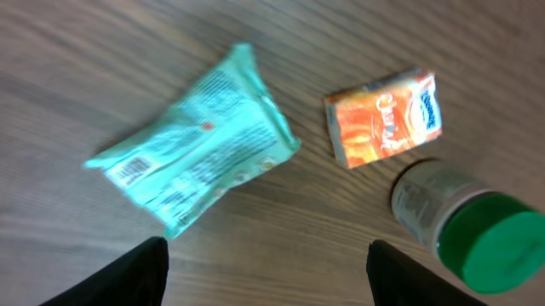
(1) Which word wrongly describes where the orange packet near (385, 113) is relative to the green-lidded jar, right or left? Format: JSON
Solution: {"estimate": "right"}
(2) In the camera's view, which way, right or left, should the green-lidded jar be pushed to move it away from the gripper? Format: JSON
Solution: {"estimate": "right"}
